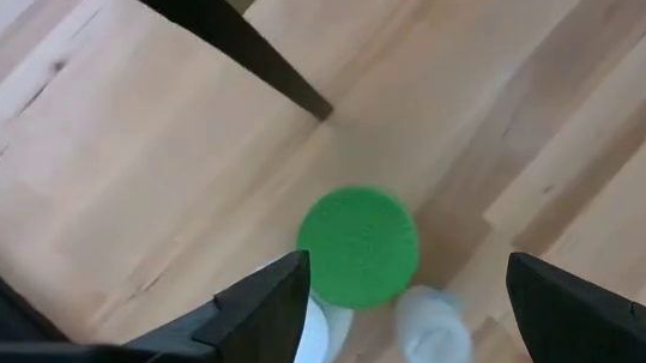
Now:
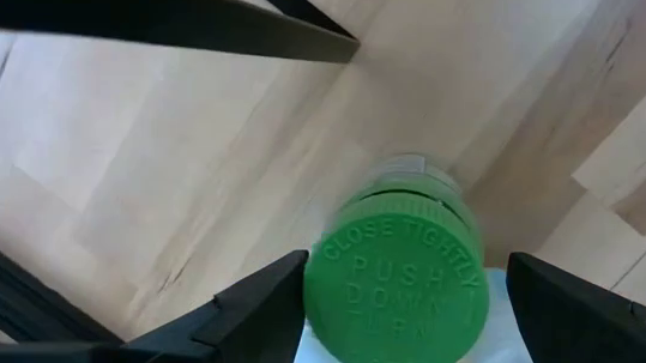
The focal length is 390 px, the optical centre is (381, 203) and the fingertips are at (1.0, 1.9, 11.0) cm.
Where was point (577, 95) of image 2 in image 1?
[483, 159]
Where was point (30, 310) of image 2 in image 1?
[7, 312]
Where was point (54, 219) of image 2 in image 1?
[41, 230]
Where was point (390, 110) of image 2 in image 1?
[351, 158]
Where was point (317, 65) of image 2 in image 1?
[299, 121]
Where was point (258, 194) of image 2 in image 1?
[235, 217]
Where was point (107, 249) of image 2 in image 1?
[84, 260]
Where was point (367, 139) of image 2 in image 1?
[330, 178]
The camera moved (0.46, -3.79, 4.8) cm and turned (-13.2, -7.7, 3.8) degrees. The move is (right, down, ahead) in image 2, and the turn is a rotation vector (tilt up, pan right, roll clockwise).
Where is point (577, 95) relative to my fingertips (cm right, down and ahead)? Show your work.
Match in image 1: (483, 159)
Lens distortion: small
With the camera's turn undone = (483, 159) rotated by (13.2, 7.7, -3.8) degrees = (543, 50)
Disparity in y = 50 − 95 = -45 px
Pixels from centre = 50 − 203 = -153 px
Depth = (focal length × move down − pixels from centre × move ahead) ÷ disparity = (390 × (-3.79) − (-153) × 4.8) ÷ (-45) = (-1478.1 − (-734.4)) ÷ (-45) = -743.7 ÷ (-45) = 16.5 cm
Right of the camera = (x − centre x) × depth ÷ focal length = (577 − 381) × 16.5 ÷ 390 = 8.3 cm
Down from the camera = (y − centre y) × depth ÷ focal length = (95 − 203) × 16.5 ÷ 390 = -4.6 cm
Offset = (right, down, depth) − fingertips = (8.3, -4.6, 16.5) − (1.0, 1.9, 11.0) = (7.3, -6.5, 5.5) cm
If I closed now, would that point be between the fingertips? no
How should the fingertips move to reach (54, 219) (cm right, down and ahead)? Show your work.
Match in image 1: (41, 230)
Lens distortion: small
With the camera's turn undone = (41, 230) rotated by (13.2, 7.7, -3.8) degrees = (122, 160)
Disparity in x = 122 − 54 = 68 px
Pixels from centre = 122 − 381 = -259 px
Depth = (focal length × move right − pixels from centre × move ahead) ÷ disparity = (390 × 0.46 − (-259) × 4.8) ÷ 68 = (179.4 − (-1243.2)) ÷ 68 = 1422.6 ÷ 68 = 20.9 cm
Right of the camera ≈ -17.8 cm
Down from the camera ≈ 0.9 cm
Offset = (right, down, depth) − fingertips = (-17.8, 0.9, 20.9) − (1.0, 1.9, 11.0) = (-18.8, -1.0, 9.9) cm
If I closed now, would that point be between the fingertips? no
